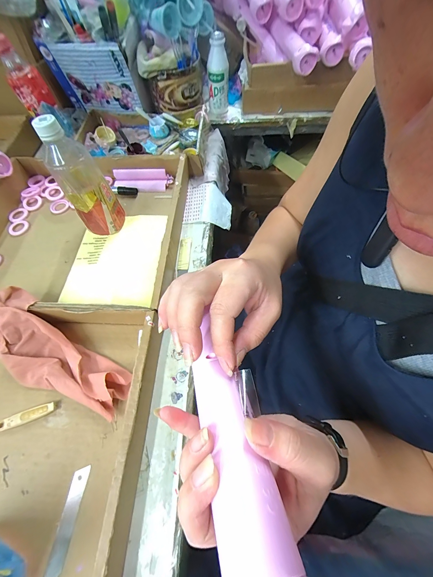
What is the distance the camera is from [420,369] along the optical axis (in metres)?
0.19

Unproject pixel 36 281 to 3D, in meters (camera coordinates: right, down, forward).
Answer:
(-0.310, -0.011, 0.411)

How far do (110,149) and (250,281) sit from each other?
1.872ft

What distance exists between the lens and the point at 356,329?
0.767ft

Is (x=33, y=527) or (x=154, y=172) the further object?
(x=154, y=172)

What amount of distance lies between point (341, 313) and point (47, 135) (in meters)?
0.42

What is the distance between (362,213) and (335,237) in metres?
0.04

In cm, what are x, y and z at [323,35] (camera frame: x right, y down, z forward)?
(24.0, -56.7, 53.4)

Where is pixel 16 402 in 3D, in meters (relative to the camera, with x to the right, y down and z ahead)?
(-0.275, 0.157, 0.328)

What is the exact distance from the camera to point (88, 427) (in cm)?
30.7

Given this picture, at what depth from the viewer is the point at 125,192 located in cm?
50.2

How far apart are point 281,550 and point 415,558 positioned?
15.60 inches

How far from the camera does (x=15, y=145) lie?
50.6 centimetres

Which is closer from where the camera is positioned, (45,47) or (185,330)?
(185,330)

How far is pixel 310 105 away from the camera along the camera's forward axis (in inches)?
24.02

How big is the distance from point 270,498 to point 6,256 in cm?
55.7

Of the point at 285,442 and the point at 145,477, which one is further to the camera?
the point at 145,477

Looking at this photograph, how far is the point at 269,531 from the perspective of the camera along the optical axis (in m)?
0.11

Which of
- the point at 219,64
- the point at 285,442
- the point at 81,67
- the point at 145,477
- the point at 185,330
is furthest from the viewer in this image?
the point at 219,64

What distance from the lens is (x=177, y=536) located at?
25.9cm

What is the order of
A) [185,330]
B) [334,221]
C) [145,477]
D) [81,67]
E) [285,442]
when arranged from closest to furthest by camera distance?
[285,442] < [185,330] < [334,221] < [145,477] < [81,67]

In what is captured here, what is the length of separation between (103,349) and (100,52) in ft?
1.94

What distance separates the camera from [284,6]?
0.51m
